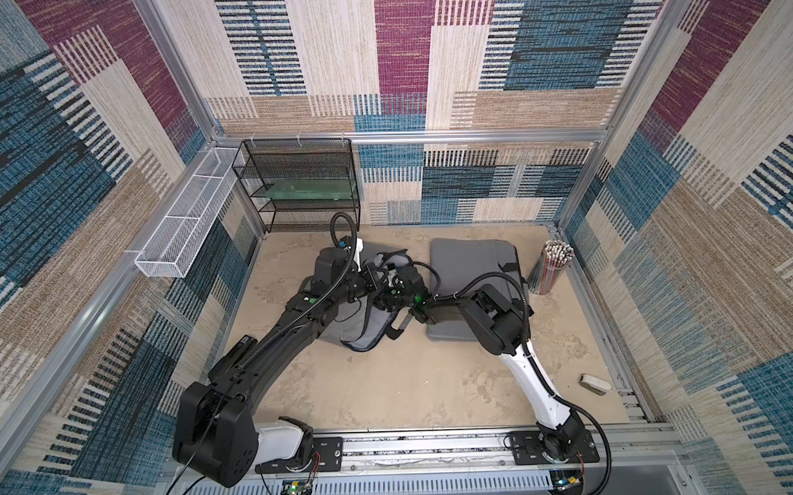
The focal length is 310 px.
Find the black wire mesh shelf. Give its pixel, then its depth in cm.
(291, 182), 103.3 cm
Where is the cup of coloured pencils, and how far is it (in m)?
(556, 255), 0.899 m
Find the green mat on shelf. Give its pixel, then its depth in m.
(281, 189), 1.004 m
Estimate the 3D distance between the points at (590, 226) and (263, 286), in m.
1.153
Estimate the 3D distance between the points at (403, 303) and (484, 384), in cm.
31.3
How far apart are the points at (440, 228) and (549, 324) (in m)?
0.532
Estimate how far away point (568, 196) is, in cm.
117.1
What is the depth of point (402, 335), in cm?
94.6
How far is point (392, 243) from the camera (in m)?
1.204
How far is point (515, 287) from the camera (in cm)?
59.7
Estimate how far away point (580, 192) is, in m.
1.139
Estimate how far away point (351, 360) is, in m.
0.902
